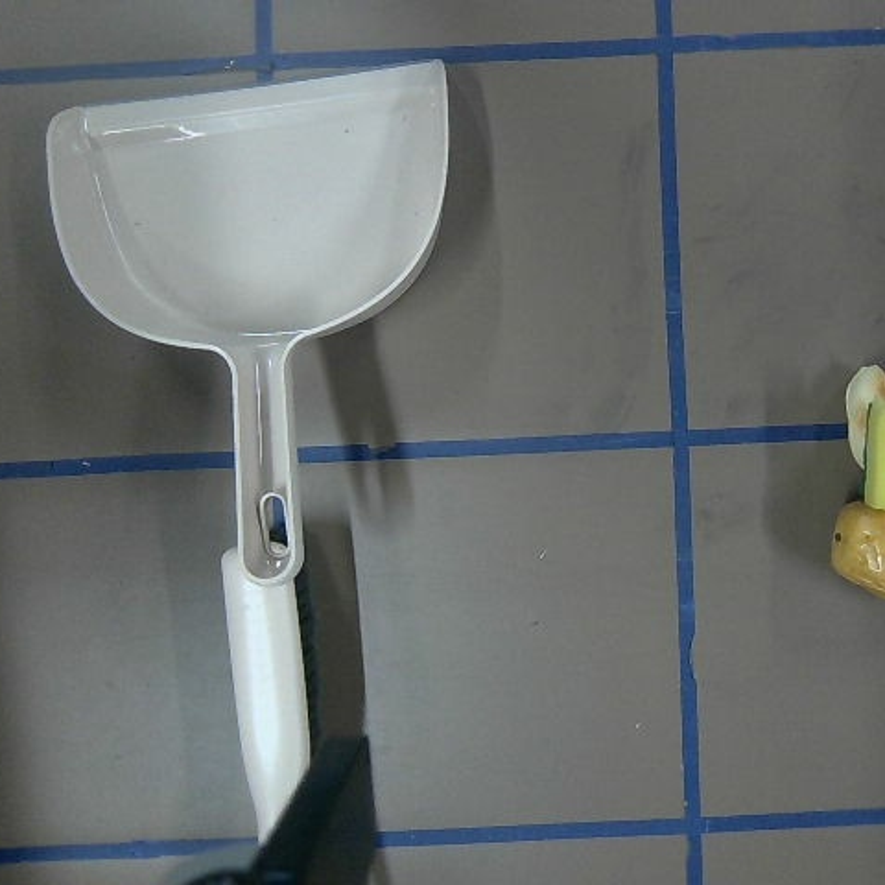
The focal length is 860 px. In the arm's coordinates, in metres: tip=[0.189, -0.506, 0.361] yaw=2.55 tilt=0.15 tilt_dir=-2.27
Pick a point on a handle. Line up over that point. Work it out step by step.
Handle: pixel (260, 613)
Going straight down, the gripper lands at: (583, 568)
Error right in the picture ≈ -0.176 m
Error up in the picture ≈ -0.014 m
Picture right, in the arm's axes = (cos(yaw), sin(yaw)) = (cos(2.55), sin(2.55)) = (-0.830, 0.558)
Picture up, in the arm's axes = (-sin(yaw), cos(yaw)) = (-0.558, -0.830)
Move = error right × picture right + error up × picture up = -0.176 × (-0.830, 0.558) + (-0.014) × (-0.558, -0.830) = (0.154, -0.087) m
Goal = tip + move = (0.189, -0.506) + (0.154, -0.087) = (0.343, -0.593) m
Distance to move = √(0.154² + (-0.087)²) = 0.177 m
Already lined up (within 0.02 m)? 0.177 ≥ 0.02, so no
